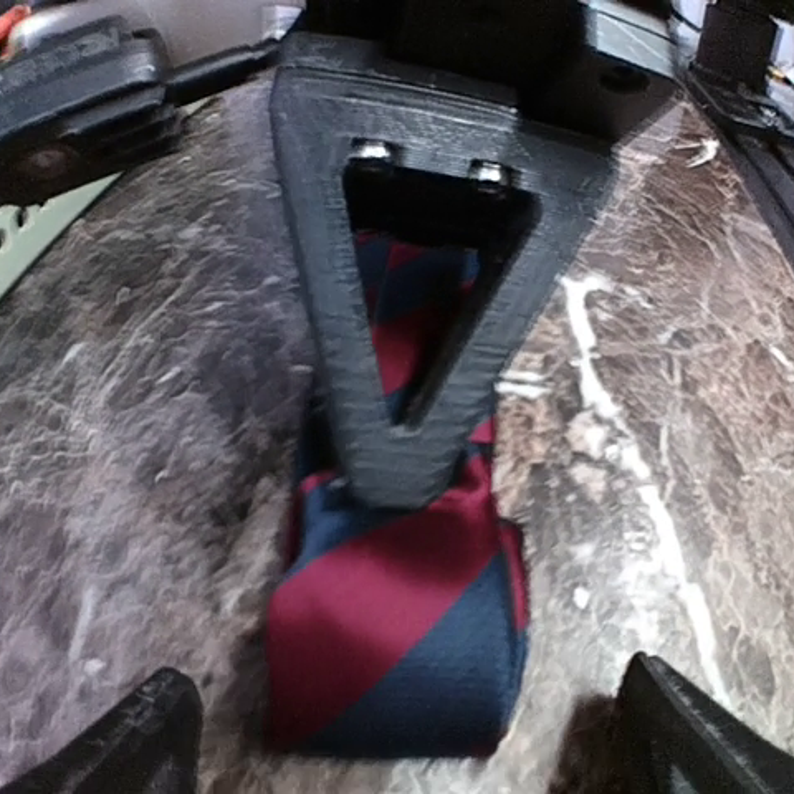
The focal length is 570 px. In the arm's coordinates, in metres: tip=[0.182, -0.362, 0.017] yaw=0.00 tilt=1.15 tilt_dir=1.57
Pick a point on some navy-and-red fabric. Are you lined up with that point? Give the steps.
Navy-and-red fabric: pixel (399, 612)
Going straight down, the gripper lands at: (411, 700)
Gap right in the image ≈ -0.001 m
Gap up in the image ≈ 0.010 m
Image right, in the arm's axes = (cos(yaw), sin(yaw)) = (cos(0.00), sin(0.00)) = (1.000, 0.000)
Image up, in the arm's axes = (-sin(yaw), cos(yaw)) = (0.000, 1.000)
Move = gap right * image right + gap up * image up = -0.001 * (1.000, 0.000) + 0.010 * (0.000, 1.000) = (-0.001, 0.010) m
Goal = tip + move = (0.182, -0.362) + (-0.001, 0.010) = (0.181, -0.352) m
Distance to move = sqrt((-0.001)^2 + 0.010^2) = 0.010 m
Lined up (within 0.02 m)? 0.010 < 0.02, so yes
